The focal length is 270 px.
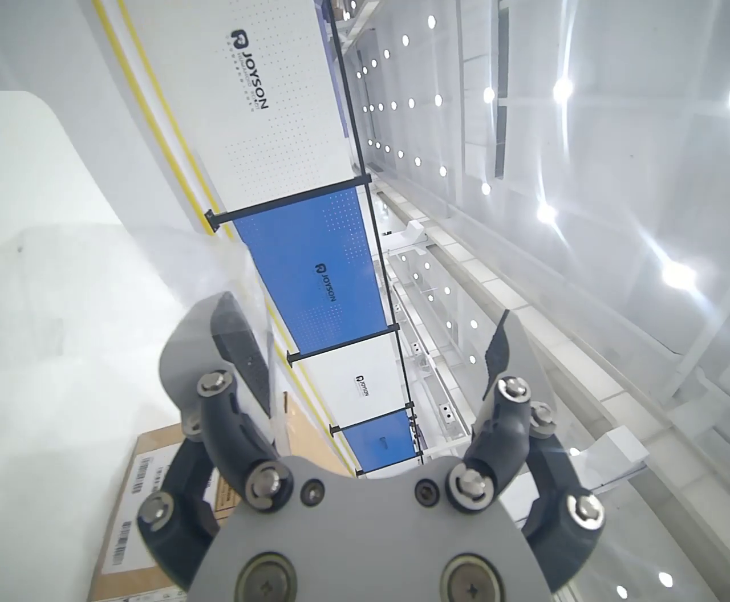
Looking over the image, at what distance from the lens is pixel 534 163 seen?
537.8cm

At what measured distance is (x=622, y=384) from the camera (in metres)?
4.63

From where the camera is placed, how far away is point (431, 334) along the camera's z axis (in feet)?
27.30

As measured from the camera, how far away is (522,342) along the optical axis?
0.10 metres

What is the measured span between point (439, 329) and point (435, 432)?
130.00 inches

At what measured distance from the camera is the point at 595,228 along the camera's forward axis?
4655mm

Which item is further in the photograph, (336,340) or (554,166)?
(554,166)

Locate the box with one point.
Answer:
(166, 456)

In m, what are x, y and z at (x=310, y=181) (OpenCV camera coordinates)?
(-0.400, -0.811, 1.830)

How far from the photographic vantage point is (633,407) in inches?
171.45

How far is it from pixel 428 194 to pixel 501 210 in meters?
3.00

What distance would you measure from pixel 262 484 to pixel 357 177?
203.4cm

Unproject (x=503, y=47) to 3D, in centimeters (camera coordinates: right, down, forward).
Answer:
(260.7, -496.5, 495.9)

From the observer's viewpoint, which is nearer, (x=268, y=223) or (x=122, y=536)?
(x=122, y=536)

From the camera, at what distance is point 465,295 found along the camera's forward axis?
25.535 feet

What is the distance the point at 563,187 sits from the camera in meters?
4.99

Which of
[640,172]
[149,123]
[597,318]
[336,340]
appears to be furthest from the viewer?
[597,318]

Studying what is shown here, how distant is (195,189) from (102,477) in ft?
6.32
